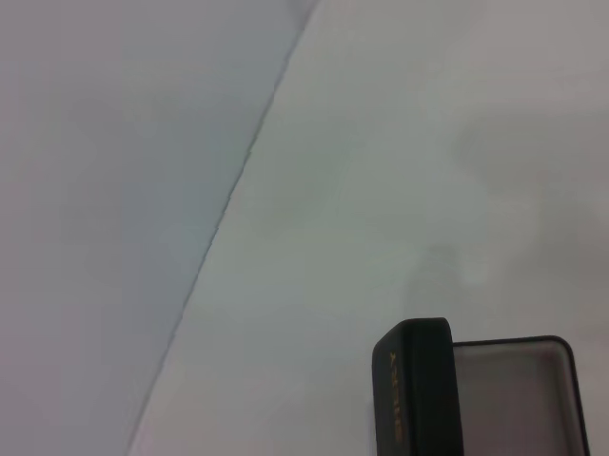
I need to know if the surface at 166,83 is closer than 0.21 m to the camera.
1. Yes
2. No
2.
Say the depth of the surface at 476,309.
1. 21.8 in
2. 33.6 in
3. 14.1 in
3.
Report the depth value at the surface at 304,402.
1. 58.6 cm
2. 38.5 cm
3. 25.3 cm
2.
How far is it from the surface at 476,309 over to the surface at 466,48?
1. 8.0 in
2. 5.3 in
1.
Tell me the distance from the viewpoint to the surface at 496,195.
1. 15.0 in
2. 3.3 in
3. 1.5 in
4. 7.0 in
1.
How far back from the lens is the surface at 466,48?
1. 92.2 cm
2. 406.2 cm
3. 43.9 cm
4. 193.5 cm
3.
